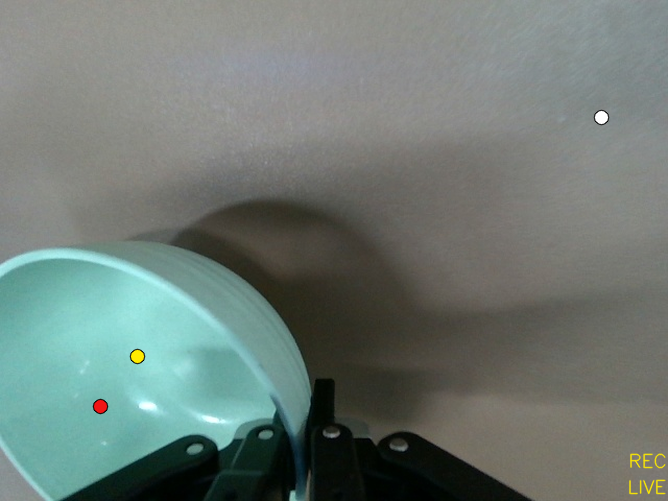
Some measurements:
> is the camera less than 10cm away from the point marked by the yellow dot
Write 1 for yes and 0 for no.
0
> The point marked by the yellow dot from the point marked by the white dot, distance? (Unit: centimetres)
Roughly 20.3cm.
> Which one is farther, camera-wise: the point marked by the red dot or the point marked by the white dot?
The point marked by the red dot sits farther back.
